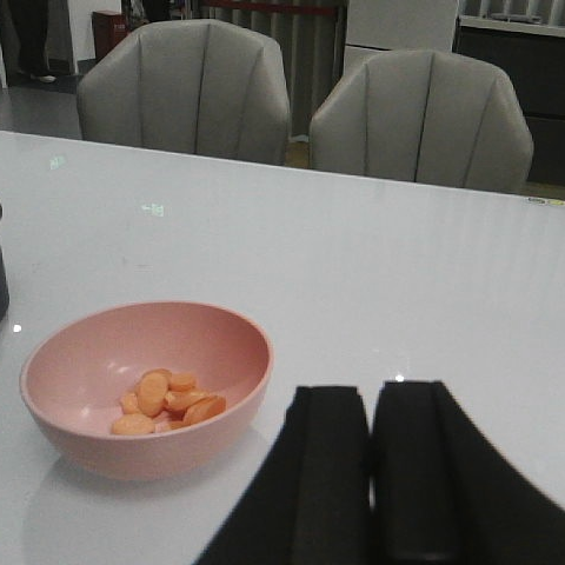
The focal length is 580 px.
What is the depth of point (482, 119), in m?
1.244
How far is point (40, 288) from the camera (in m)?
0.505
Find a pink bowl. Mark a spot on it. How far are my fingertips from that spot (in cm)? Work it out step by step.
Where the fingertips would meet: at (371, 427), depth ≈ 11.7 cm
Pink bowl: at (75, 376), depth ≈ 34.7 cm
Ahead = object depth - fingertip depth = 34.7 - 11.7 = 23.0 cm
Right of the fingertips ≈ -17.0 cm
Down from the fingertips ≈ 3.2 cm
Straight-line distance = √(ahead² + right² + down²) = √(23.0² + (-17.0)² + 3.2²) = 28.8 cm
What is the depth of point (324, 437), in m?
0.093
